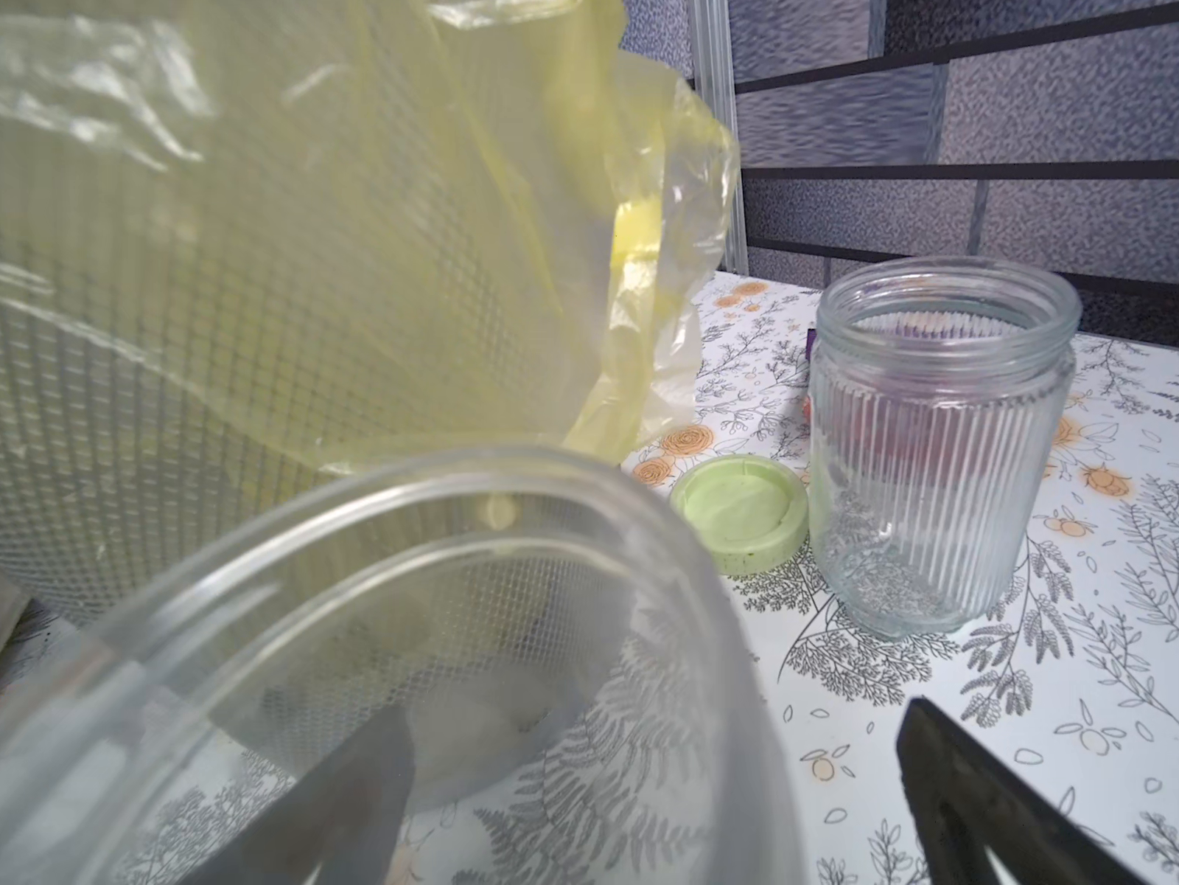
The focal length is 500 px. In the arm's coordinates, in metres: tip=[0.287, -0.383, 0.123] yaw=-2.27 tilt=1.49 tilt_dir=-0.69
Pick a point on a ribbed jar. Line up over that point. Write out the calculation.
Ribbed jar: pixel (936, 459)
Spot straight below the gripper: below the image
Offset right in the image ≈ 0.092 m
Offset up in the image ≈ 0.079 m
Image right, in the arm's axes = (cos(yaw), sin(yaw)) = (cos(-2.27), sin(-2.27)) = (-0.644, -0.765)
Image up, in the arm's axes = (-sin(yaw), cos(yaw)) = (0.765, -0.644)
Move = offset right × image right + offset up × image up = 0.092 × (-0.644, -0.765) + 0.079 × (0.765, -0.644) = (0.001, -0.121) m
Target = tip + move = (0.287, -0.383) + (0.001, -0.121) = (0.288, -0.504) m
Distance to move = √(0.001² + (-0.121)²) = 0.121 m
Lined up before moving (within 0.02 m)? 0.121 ≥ 0.02, so no
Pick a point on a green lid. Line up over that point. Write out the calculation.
Green lid: pixel (741, 521)
Spot straight below the gripper: below the image
Offset right in the image ≈ 0.036 m
Offset up in the image ≈ 0.162 m
Image right, in the arm's axes = (cos(yaw), sin(yaw)) = (cos(-2.27), sin(-2.27)) = (-0.644, -0.765)
Image up, in the arm's axes = (-sin(yaw), cos(yaw)) = (0.765, -0.644)
Move = offset right × image right + offset up × image up = 0.036 × (-0.644, -0.765) + 0.162 × (0.765, -0.644) = (0.101, -0.132) m
Target = tip + move = (0.287, -0.383) + (0.101, -0.132) = (0.388, -0.515) m
Distance to move = √(0.101² + (-0.132)²) = 0.166 m
Lined up before moving (within 0.02 m)? 0.166 ≥ 0.02, so no
